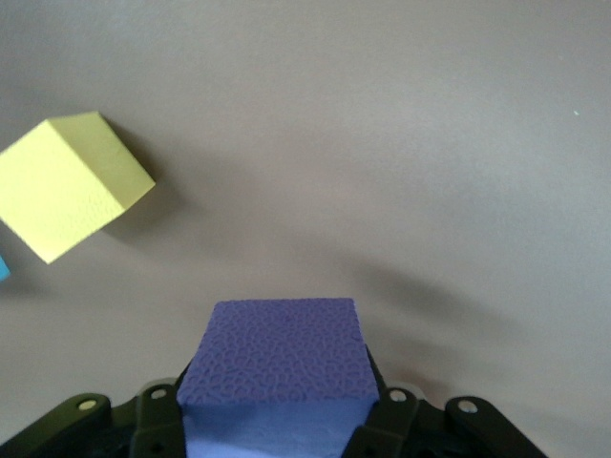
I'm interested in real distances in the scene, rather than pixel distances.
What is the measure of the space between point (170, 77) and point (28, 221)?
12.2 cm

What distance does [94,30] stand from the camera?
22.9 cm

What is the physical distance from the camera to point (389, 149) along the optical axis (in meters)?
0.27

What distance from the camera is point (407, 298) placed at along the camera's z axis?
1.058 feet

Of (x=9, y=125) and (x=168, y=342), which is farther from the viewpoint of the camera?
(x=168, y=342)

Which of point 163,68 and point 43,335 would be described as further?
point 43,335

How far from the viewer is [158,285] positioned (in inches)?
11.78

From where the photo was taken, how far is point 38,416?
1.116ft

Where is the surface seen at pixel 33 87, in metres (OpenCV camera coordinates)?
(-0.178, -0.095, 0.238)

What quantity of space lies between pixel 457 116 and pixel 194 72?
186 mm

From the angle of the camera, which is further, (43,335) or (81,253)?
(43,335)

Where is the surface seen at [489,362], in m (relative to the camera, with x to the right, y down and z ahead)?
(0.177, 0.126, 0.359)

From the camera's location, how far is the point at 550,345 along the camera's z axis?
0.36 metres

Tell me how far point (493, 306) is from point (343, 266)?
0.15m

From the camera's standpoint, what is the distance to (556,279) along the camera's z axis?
32.7 cm

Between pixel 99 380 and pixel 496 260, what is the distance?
36.6 cm

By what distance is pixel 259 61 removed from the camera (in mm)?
243

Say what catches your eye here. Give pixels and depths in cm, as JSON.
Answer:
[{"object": "purple block", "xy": [277, 358], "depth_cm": 11.8}]
